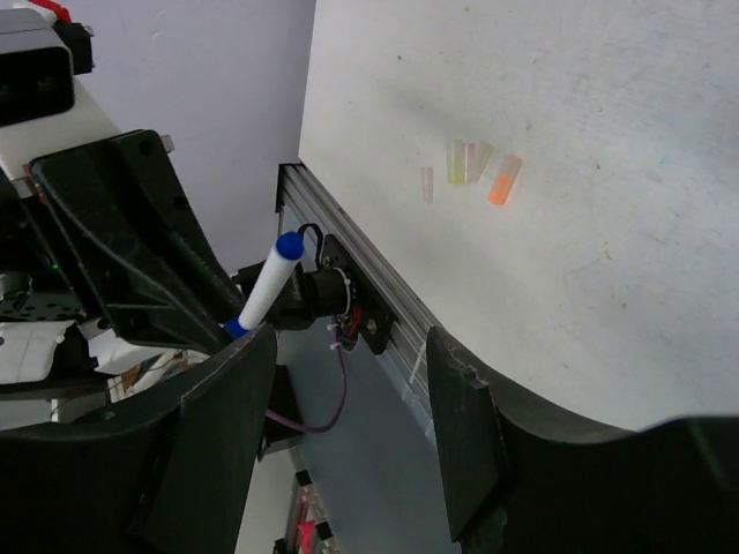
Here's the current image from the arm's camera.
I want the one farther from the camera, the pale pink cap at (427, 182) or point (489, 257).
pale pink cap at (427, 182)

How far away from the viewer does the orange cap at (505, 180) sit, in inches?
14.1

What is the distance between the camera and point (102, 60), in inches?
23.8

Point (678, 328) is how far from the camera, in inches?
10.0

Point (198, 537) and point (477, 90): which one is nearer to the camera?
point (198, 537)

depth of point (116, 488)
Use inches.
2.2

Report the depth value at point (107, 305). Use inches.
9.2

